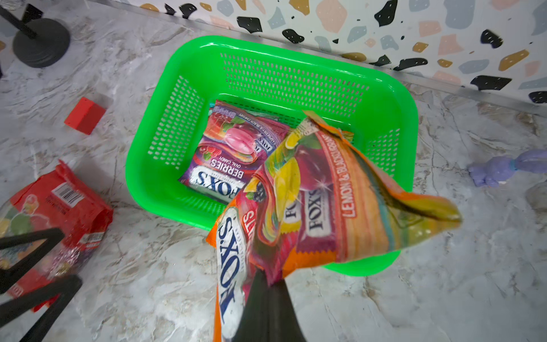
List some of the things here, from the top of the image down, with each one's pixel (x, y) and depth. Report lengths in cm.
- green plastic basket: [381, 114]; 30.5 cm
- red cube: [84, 117]; 36.4 cm
- red candy bag: [235, 142]; 30.5 cm

